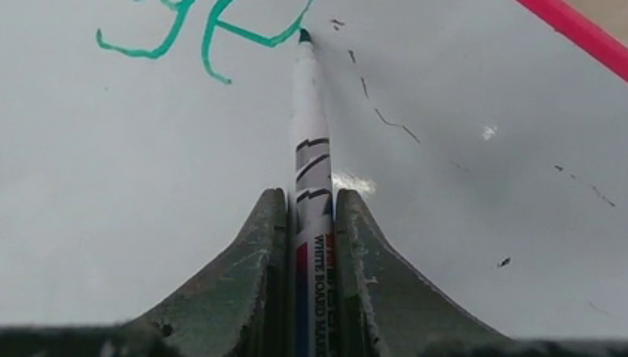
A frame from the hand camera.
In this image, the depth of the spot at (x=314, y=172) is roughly 14.0cm.
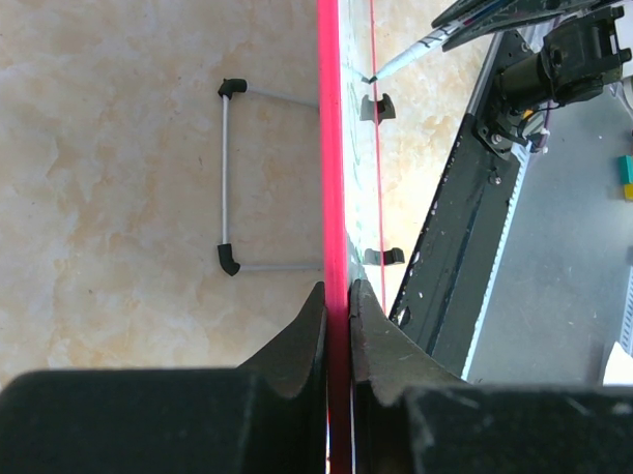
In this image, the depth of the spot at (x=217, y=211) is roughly 35.2cm.
